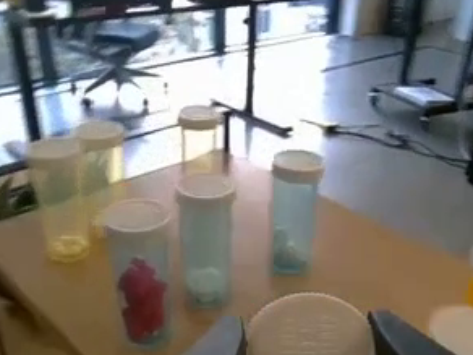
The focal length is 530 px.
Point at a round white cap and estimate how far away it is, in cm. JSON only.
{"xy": [297, 162], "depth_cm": 25.2}
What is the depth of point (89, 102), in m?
3.273
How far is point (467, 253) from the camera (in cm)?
210.8
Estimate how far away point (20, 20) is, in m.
1.932
